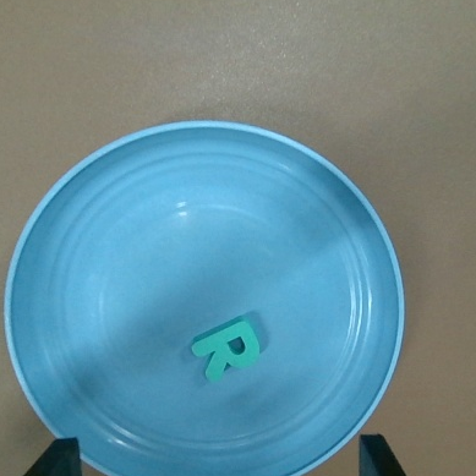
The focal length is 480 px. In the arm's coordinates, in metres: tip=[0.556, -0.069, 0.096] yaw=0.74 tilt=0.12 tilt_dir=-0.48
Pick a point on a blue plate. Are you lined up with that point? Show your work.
Blue plate: at (204, 307)
Where the gripper would land: (223, 345)
Error right in the picture ≈ -0.009 m
Error up in the picture ≈ 0.018 m
Picture right, in the arm's axes = (cos(yaw), sin(yaw)) = (cos(0.74), sin(0.74)) = (0.738, 0.674)
Picture up, in the arm's axes = (-sin(yaw), cos(yaw)) = (-0.674, 0.738)
Move = error right × picture right + error up × picture up = -0.009 × (0.738, 0.674) + 0.018 × (-0.674, 0.738) = (-0.019, 0.007) m
New position = tip + move = (0.556, -0.069) + (-0.019, 0.007) = (0.537, -0.062) m
Distance to move = √((-0.019)² + 0.007²) = 0.02025 m
Lined up (within 0.02 m)? 0.02025 ≥ 0.02, so no
